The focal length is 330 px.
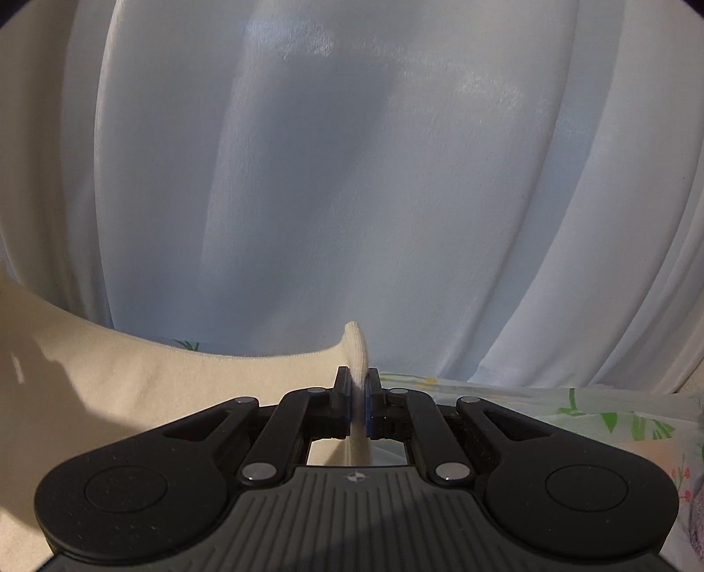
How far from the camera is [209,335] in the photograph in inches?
10.40

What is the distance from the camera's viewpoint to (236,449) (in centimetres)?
6.9

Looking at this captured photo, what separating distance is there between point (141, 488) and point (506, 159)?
0.758 feet

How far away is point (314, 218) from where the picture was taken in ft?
0.691

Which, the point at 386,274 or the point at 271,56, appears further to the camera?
the point at 386,274

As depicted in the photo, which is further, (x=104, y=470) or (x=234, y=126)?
(x=234, y=126)

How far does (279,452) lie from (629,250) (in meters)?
0.288

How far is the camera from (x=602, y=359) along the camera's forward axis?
0.263 meters

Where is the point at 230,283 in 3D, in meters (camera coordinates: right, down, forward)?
(-0.095, -0.011, 0.236)

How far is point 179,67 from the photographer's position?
14.0 cm

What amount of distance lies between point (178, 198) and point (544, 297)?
0.287 m

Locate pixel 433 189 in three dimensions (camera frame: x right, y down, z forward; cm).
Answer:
(4.9, -7.0, 19.9)

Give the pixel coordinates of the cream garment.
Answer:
(132,396)

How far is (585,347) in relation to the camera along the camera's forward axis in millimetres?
256

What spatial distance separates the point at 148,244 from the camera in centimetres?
20.9

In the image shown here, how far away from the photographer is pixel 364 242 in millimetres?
222

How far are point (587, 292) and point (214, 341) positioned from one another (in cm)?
32.4

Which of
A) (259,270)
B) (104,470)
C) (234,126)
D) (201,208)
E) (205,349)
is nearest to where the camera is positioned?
(104,470)
